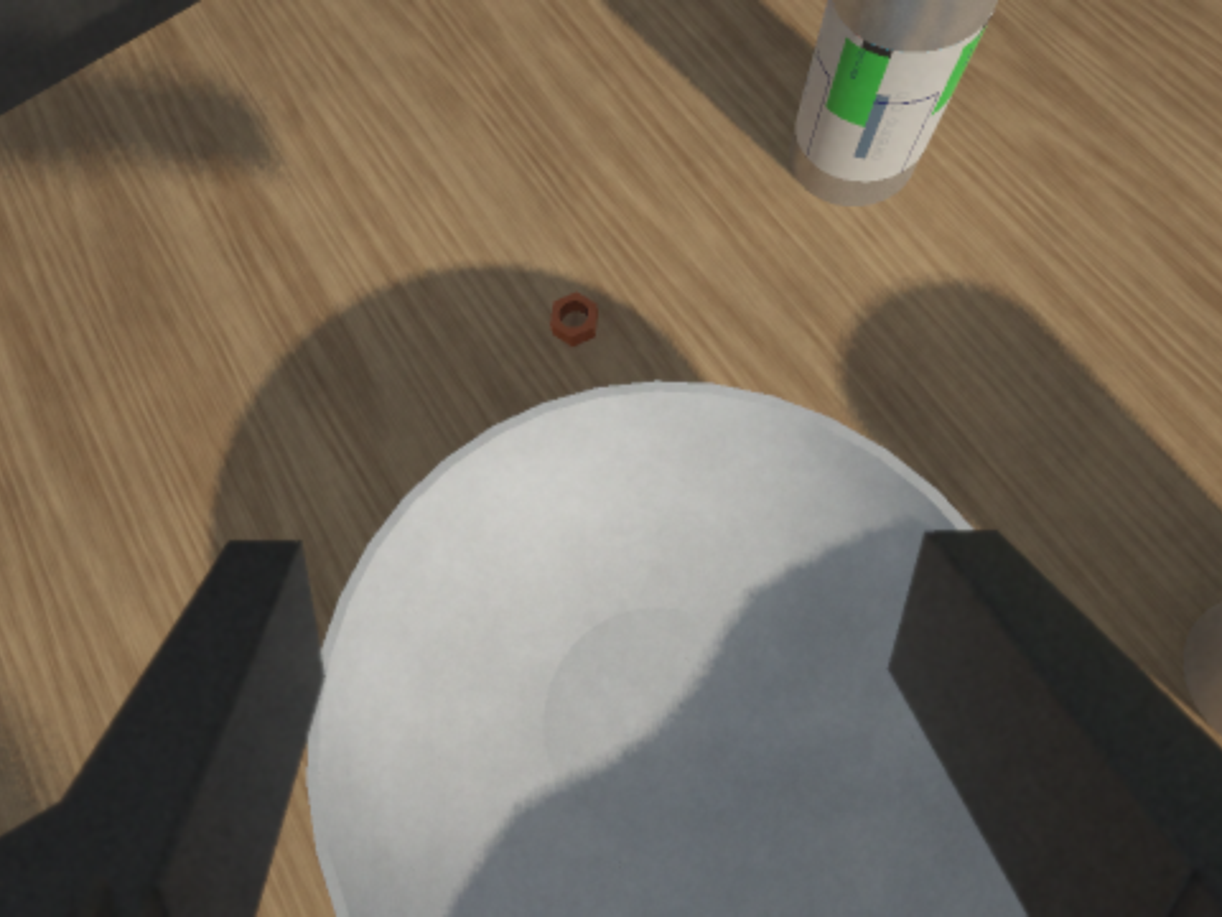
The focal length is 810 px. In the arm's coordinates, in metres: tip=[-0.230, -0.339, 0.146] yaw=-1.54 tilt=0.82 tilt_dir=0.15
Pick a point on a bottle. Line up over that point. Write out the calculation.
Bottle: at (879, 92)
Spot straight below the gripper: (628, 678)
Error right in the picture ≈ 0.086 m
Error up in the picture ≈ 0.168 m
Picture right, in the arm's axes = (cos(yaw), sin(yaw)) = (cos(-1.54), sin(-1.54)) = (0.031, -1.000)
Picture up, in the arm's axes = (-sin(yaw), cos(yaw)) = (1.000, 0.031)
Move = error right × picture right + error up × picture up = 0.086 × (0.031, -1.000) + 0.168 × (1.000, 0.031) = (0.171, -0.081) m
New position = tip + move = (-0.230, -0.339) + (0.171, -0.081) = (-0.059, -0.420) m
Distance to move = √(0.171² + (-0.081)²) = 0.189 m
Lined up already (within 0.02 m)? 0.189 ≥ 0.02, so no
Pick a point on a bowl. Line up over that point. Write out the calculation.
Bowl: at (642, 678)
Spot straight below the gripper: (628, 678)
Error right in the picture ≈ 0.004 m
Error up in the picture ≈ 0.000 m
Picture right, in the arm's axes = (cos(yaw), sin(yaw)) = (cos(-1.54), sin(-1.54)) = (0.031, -1.000)
Picture up, in the arm's axes = (-sin(yaw), cos(yaw)) = (1.000, 0.031)
Move = error right × picture right + error up × picture up = 0.004 × (0.031, -1.000) + 0.000 × (1.000, 0.031) = (0.000, -0.004) m
New position = tip + move = (-0.230, -0.339) + (0.000, -0.004) = (-0.230, -0.343) m
Distance to move = √(0.000² + (-0.004)²) = 0.004 m
Lined up already (within 0.02 m)? 0.004 < 0.02, so yes
